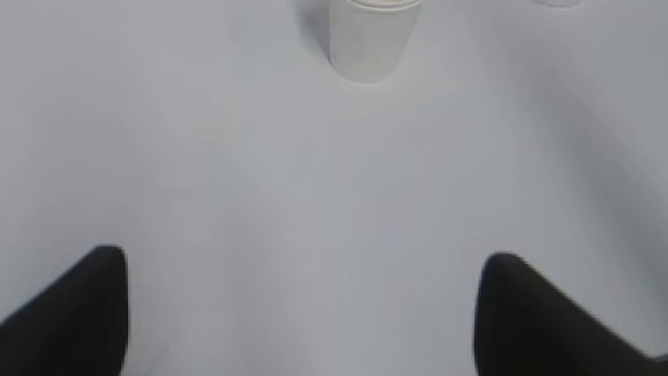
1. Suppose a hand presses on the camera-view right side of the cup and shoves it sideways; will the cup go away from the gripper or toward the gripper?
toward the gripper
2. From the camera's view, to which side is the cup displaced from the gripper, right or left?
right
